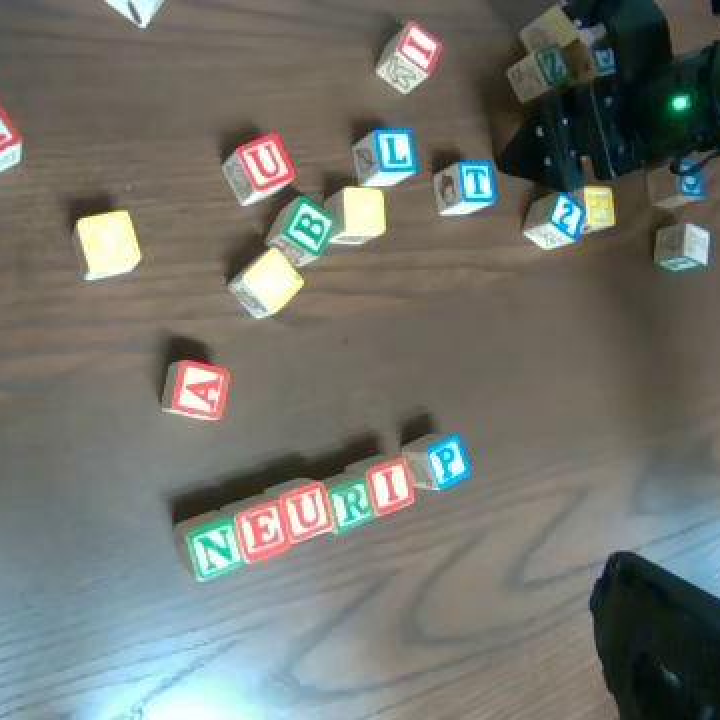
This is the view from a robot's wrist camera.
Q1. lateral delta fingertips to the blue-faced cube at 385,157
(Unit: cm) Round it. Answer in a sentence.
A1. Compared with the fingertips, the blue-faced cube at 385,157 sits off to the side by 7 cm to the right.

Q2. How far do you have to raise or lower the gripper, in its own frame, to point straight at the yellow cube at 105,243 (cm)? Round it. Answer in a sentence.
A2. The TCP, moving up or down in gripper coordinates to center on the yellow cube at 105,243, needs to go 3 cm down.

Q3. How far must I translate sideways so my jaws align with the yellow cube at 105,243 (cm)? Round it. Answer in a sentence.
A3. Taken left-right from the claw, the yellow cube at 105,243 is located 9 cm to the left.

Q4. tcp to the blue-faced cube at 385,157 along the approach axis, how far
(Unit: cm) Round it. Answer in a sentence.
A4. Looking down the gripper's axis, the fingertips are behind the blue-faced cube at 385,157 by 38 cm.

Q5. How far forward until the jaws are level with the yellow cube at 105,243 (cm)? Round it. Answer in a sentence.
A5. Ignoring sideways offset, the yellow cube at 105,243 is ahead of the fingertips along the approach axis by 28 cm.

